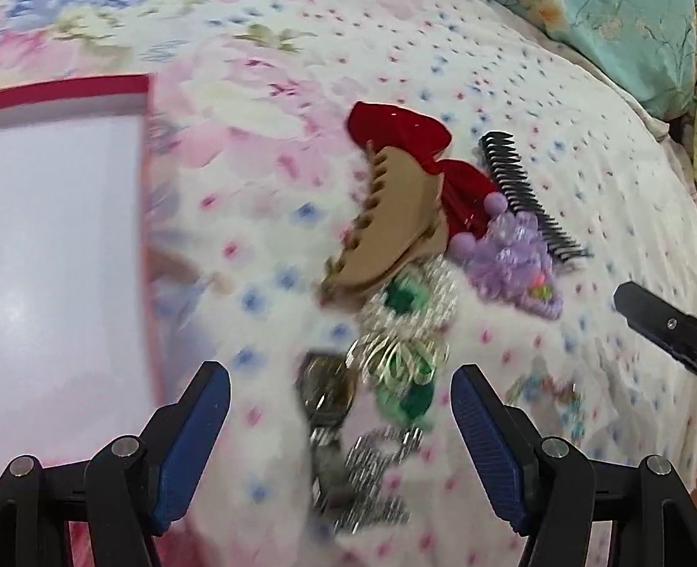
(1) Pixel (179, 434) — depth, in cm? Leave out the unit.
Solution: 7.9
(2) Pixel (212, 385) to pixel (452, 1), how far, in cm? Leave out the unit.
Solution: 49.8
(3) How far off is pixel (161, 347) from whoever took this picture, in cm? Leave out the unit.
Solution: 16.5
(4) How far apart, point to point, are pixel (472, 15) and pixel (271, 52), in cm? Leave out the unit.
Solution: 30.1
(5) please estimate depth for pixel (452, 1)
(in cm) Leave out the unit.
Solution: 38.0
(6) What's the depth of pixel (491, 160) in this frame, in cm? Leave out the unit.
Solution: 28.7
